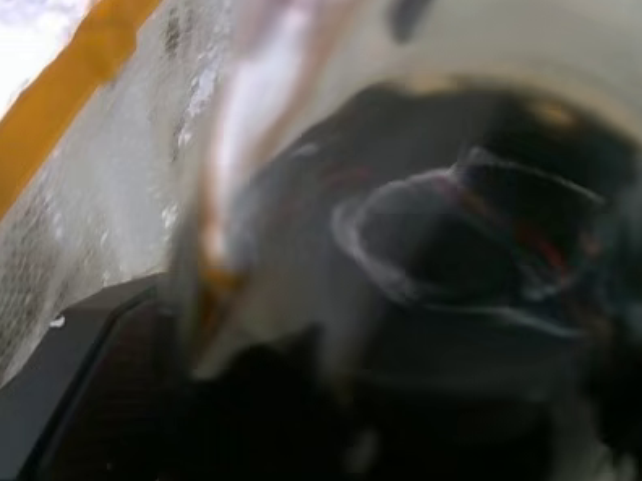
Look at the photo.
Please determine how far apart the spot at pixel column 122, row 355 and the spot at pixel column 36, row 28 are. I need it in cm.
6.5 centimetres
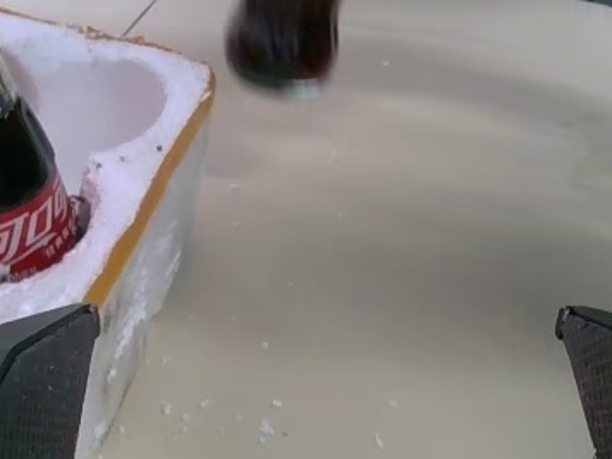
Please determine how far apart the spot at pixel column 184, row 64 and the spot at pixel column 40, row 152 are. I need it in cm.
10.4 centimetres
